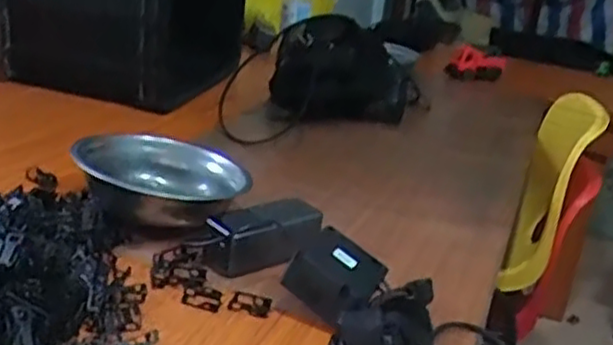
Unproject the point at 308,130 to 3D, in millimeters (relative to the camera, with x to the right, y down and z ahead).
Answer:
(4, -80, 1347)

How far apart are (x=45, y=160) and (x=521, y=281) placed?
0.812 m

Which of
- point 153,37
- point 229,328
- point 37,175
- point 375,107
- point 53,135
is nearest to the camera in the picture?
point 229,328

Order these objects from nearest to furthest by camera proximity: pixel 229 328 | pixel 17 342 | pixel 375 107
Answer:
pixel 17 342
pixel 229 328
pixel 375 107

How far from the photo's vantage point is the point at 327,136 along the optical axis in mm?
1323

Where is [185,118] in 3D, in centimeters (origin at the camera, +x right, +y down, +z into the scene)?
(-24.8, -11.0, 145.7)

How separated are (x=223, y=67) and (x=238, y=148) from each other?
382 millimetres

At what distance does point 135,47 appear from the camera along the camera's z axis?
1241 millimetres

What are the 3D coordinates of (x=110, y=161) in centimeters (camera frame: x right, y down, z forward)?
(-24.0, -1.3, 87.1)

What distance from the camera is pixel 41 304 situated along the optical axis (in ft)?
1.946

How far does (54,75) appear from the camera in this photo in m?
1.307

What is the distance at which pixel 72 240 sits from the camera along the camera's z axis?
28.12 inches

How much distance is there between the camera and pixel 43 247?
2.220 ft

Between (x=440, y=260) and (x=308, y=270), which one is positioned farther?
(x=440, y=260)

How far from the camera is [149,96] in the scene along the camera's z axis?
49.13 inches

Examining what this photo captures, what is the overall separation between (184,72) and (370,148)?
14.82 inches

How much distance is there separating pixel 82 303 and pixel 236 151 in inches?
24.03

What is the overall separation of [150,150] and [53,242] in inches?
10.32

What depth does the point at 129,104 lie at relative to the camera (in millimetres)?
1297

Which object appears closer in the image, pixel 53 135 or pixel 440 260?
pixel 440 260

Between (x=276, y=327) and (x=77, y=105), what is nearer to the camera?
(x=276, y=327)

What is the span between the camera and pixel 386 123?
1436mm

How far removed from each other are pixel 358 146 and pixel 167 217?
550mm
